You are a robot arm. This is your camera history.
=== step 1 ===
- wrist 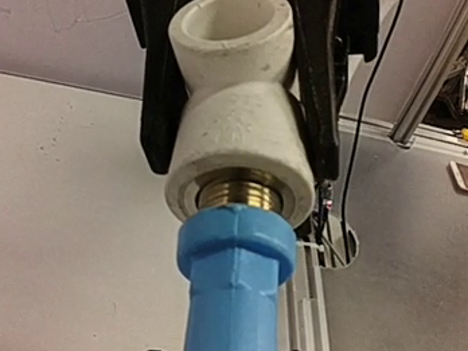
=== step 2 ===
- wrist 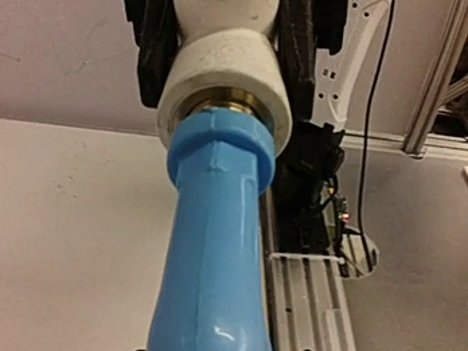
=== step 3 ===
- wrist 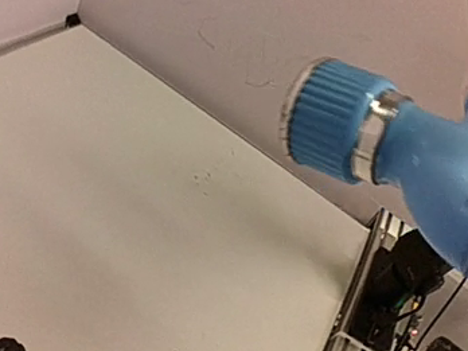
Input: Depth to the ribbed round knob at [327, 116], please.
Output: 13.1 centimetres
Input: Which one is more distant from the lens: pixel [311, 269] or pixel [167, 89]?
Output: Pixel [167, 89]
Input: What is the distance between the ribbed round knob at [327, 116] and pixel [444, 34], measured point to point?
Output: 60.1 centimetres
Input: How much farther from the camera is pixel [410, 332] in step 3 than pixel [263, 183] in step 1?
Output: 53.8 centimetres
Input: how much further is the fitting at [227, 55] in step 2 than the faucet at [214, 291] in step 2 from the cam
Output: 3.8 centimetres
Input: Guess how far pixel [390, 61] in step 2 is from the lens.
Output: 73.5 centimetres
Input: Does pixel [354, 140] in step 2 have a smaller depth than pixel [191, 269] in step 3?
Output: No
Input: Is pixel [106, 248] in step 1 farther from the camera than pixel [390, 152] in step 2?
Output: No
